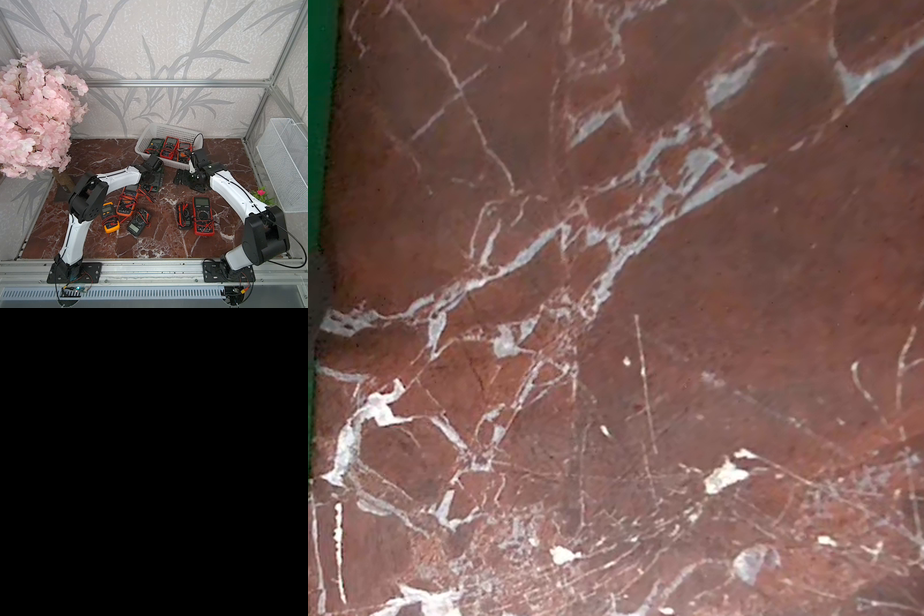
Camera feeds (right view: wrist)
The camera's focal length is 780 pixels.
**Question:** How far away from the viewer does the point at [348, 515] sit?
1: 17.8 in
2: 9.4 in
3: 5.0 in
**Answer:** 2

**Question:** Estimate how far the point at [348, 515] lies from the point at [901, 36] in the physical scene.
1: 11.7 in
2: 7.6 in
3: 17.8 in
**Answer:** 2

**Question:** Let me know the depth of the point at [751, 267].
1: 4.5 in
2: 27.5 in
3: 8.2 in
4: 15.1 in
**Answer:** 3

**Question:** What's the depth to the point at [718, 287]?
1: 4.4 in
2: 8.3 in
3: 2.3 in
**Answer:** 2

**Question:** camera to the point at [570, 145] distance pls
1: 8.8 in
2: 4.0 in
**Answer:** 1

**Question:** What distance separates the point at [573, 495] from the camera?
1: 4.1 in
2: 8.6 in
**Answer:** 2

